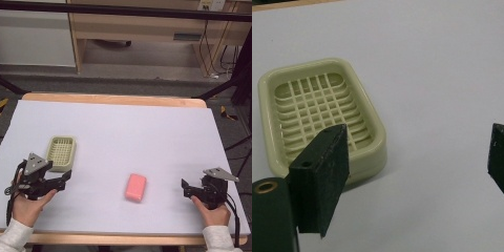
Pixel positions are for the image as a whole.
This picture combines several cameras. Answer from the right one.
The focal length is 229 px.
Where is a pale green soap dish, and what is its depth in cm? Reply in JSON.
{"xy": [321, 115], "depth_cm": 20.0}
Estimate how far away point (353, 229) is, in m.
0.158
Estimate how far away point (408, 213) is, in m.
0.167
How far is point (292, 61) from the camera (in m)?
0.270
